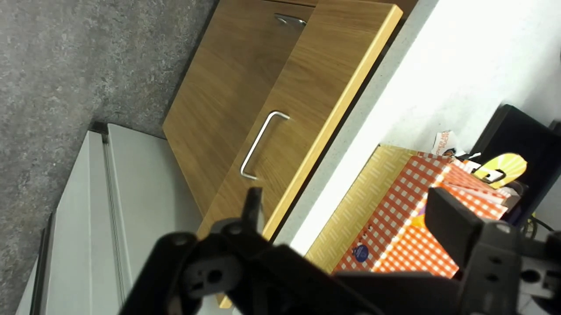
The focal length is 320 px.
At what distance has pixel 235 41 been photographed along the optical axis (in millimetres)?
783

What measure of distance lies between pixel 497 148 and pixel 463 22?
242 millimetres

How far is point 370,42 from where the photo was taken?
377mm

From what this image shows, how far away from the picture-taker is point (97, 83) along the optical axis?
1.03 metres

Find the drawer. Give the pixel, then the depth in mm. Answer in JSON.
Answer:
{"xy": [324, 74], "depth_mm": 425}

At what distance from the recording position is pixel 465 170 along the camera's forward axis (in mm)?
335

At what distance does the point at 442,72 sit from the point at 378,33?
0.10 meters

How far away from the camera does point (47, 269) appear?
828mm

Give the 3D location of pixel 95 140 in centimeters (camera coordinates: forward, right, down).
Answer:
(94.8, -54.8, -5.1)

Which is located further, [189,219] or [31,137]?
[31,137]

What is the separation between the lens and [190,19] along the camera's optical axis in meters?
1.08

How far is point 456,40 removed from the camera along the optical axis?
0.39m

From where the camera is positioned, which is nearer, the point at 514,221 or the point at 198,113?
the point at 514,221

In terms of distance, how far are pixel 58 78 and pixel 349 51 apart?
0.96 meters

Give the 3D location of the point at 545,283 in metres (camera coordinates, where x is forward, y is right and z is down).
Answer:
(0.112, 0.092, 0.044)

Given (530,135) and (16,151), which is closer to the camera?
(530,135)

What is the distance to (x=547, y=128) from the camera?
1.802ft

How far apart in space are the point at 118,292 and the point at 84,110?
764 millimetres
